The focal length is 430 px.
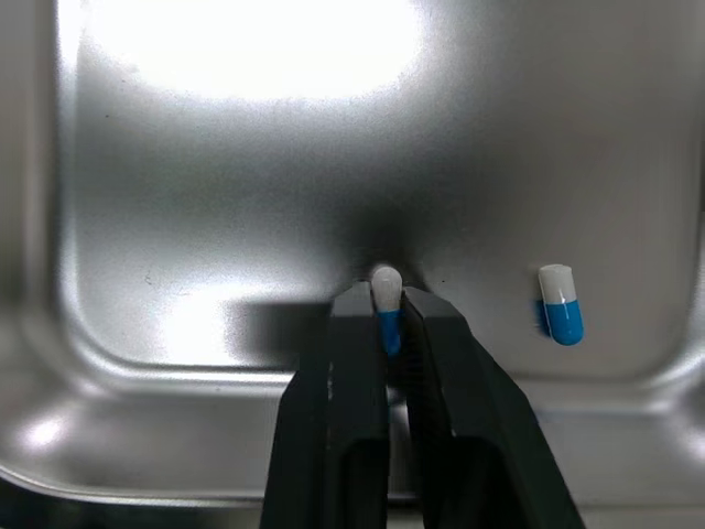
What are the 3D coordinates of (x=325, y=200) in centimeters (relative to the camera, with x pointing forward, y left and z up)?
(10.3, 0.7, 1.6)

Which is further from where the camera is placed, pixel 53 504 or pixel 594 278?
pixel 594 278

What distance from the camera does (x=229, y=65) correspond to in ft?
0.321

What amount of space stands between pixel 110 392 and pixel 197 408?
0.021 m

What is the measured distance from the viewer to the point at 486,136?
0.338 ft

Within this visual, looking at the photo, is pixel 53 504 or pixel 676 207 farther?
pixel 676 207

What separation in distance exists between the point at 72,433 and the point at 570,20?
15.0 cm

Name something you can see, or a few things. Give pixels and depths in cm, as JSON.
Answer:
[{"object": "blue-white capsule", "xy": [384, 287], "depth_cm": 10.2}]

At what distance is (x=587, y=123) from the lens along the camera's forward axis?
0.342 feet

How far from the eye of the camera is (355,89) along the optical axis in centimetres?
10.0

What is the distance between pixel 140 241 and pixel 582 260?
4.27 inches

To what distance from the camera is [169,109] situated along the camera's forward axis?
0.323ft

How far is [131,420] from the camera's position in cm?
10.0

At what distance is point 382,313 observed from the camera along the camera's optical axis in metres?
0.100

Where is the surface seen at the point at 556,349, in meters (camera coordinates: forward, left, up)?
(0.109, -0.052, -0.021)

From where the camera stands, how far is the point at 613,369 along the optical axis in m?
0.111

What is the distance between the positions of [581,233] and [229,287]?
0.088 m
